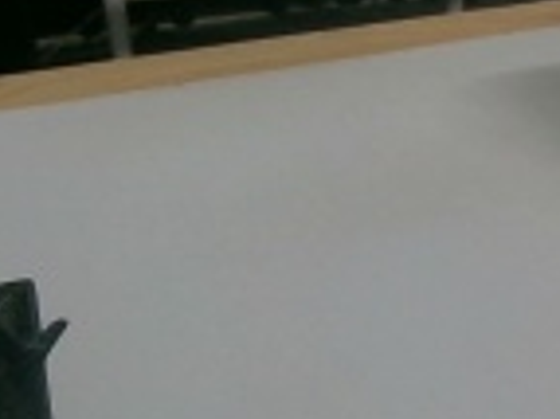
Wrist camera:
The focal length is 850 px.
In this image, is the spot at pixel [471, 221] over 10 cm away from the camera? Answer: Yes
In this image, is the spot at pixel [25, 240] over 14 cm away from the camera? Answer: Yes
which is deeper the spot at pixel [444, 393] or the spot at pixel [256, 291] Answer: The spot at pixel [256, 291]
Let me know the depth of the spot at pixel [330, 111]. I need it in centimeters. Answer: About 42.0 cm
Tell me how far into the scene the spot at pixel [377, 303] sits, measured from the camera. I need it in centimeters. Answer: About 28.9 cm
